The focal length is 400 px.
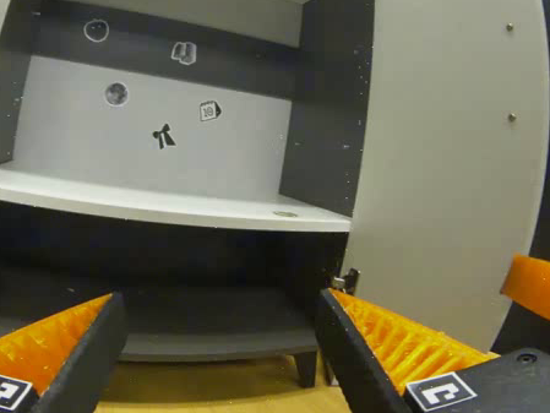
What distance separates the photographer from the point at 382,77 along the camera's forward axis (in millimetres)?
441

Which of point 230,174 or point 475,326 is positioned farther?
point 230,174

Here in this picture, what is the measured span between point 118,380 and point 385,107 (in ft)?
1.815

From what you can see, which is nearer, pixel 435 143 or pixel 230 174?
pixel 435 143

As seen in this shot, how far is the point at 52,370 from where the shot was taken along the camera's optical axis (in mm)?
93

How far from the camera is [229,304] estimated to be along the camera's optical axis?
595 mm

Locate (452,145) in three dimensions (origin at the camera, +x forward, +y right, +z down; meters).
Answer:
(0.346, 0.172, -0.058)

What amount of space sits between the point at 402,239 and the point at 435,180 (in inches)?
3.16

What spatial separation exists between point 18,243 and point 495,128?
2.186ft

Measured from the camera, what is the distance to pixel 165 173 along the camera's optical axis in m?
0.638

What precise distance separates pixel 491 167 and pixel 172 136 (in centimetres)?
49.3

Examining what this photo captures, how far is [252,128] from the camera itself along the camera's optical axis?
674 mm

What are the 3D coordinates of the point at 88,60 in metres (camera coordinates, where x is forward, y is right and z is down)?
(0.535, -0.300, -0.257)

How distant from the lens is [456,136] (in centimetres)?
34.2

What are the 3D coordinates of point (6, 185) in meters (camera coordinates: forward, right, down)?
(0.323, -0.262, -0.010)

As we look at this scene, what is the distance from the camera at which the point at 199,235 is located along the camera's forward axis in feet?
2.139

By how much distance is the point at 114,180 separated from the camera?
0.608 meters

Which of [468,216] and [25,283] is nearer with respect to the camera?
[468,216]

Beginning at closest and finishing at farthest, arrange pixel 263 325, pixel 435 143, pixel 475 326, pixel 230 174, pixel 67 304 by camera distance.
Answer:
pixel 475 326 → pixel 435 143 → pixel 67 304 → pixel 263 325 → pixel 230 174

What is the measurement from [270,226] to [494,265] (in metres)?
0.236

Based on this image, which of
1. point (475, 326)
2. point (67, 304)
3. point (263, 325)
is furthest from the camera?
point (263, 325)

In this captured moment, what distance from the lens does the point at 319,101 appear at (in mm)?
601

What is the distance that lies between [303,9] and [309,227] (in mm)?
487
